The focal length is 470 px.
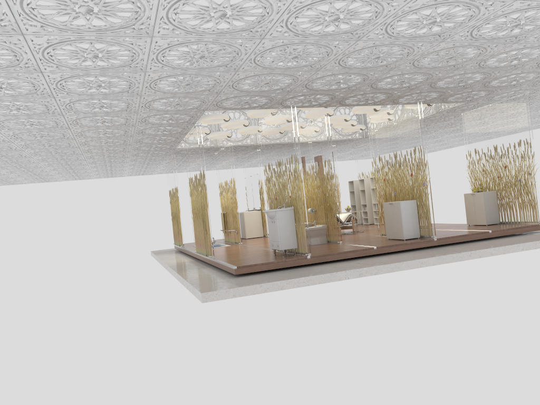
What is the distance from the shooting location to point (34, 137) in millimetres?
9670

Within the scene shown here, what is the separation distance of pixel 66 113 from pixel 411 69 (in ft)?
18.9

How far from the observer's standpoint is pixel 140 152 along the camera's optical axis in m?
13.3

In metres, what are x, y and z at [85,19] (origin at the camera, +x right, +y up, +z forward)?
(-1.73, 1.71, 4.39)

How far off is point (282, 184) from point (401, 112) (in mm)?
2769

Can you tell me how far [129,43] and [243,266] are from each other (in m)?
3.71

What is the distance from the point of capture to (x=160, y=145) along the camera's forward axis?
12.4m

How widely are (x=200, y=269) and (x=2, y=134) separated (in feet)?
15.2

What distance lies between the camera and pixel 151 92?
23.4ft

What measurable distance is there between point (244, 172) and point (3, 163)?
22.8ft

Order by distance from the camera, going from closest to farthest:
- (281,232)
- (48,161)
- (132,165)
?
1. (281,232)
2. (48,161)
3. (132,165)

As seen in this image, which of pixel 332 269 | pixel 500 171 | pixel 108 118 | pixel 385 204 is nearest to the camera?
pixel 332 269

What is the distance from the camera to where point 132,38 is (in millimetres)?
4947

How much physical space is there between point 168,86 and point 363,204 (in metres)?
9.59

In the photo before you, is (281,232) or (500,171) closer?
(281,232)

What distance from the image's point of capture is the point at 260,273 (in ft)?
24.5

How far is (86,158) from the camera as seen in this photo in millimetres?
13515

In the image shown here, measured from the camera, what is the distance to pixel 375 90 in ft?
28.1

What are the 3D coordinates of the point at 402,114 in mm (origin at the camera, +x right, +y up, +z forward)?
(2551, 1689, 8994)

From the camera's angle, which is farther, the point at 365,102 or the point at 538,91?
the point at 538,91

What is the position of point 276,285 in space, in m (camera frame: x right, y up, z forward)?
(0.09, -1.15, 6.48)

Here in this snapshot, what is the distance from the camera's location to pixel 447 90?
9208mm

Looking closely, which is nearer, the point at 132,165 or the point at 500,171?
the point at 500,171
